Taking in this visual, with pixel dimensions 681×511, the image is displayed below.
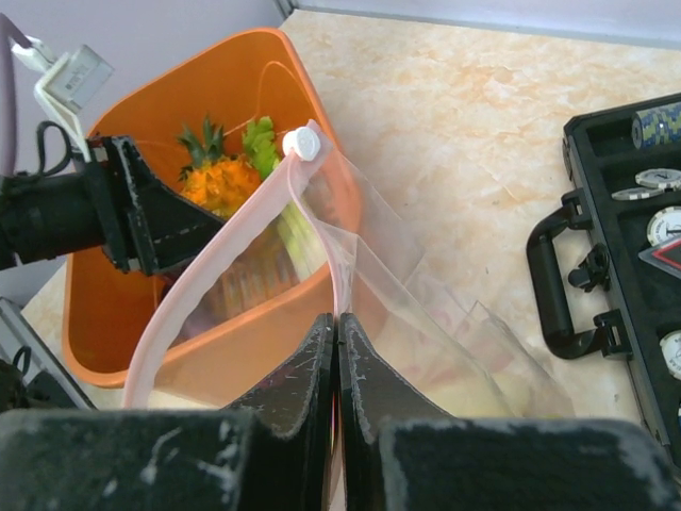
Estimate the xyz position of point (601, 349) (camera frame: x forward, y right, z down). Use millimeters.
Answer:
(344, 199, 72)

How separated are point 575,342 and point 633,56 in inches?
14.82

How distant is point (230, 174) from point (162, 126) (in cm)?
15.5

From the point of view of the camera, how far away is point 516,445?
0.032m

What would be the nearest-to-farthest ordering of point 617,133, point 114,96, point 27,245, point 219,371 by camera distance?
point 27,245
point 219,371
point 617,133
point 114,96

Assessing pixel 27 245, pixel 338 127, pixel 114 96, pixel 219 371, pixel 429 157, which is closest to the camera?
pixel 27 245

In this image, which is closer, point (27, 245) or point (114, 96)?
point (27, 245)

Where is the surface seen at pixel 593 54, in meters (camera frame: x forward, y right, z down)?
(0.552, 0.309, -0.245)

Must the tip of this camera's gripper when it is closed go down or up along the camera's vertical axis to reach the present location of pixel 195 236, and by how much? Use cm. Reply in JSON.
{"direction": "up", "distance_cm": 3.6}

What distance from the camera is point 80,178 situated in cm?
31.7

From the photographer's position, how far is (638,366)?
321 millimetres

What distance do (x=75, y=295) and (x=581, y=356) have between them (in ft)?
1.436

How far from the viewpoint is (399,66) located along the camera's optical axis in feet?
2.206

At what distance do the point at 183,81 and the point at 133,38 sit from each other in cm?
25.9

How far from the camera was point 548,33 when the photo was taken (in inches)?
23.78

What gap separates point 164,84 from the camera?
0.556m

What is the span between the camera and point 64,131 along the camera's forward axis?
1.047ft

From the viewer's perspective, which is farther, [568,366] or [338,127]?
[338,127]

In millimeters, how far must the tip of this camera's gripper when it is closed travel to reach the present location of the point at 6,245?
263

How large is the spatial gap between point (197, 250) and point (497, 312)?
0.903ft

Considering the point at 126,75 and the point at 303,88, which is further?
the point at 126,75

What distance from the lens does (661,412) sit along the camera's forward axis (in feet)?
0.990

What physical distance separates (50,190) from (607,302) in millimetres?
440

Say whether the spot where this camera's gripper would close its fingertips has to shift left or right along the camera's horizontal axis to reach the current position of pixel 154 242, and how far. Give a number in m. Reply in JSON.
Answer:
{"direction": "left", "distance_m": 0.135}

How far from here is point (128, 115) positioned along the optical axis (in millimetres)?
564

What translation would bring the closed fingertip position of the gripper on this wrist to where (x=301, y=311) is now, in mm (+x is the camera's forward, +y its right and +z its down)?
(187, -27, 19)

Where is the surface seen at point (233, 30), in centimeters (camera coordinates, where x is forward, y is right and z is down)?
(85.7, -19.8, -41.8)
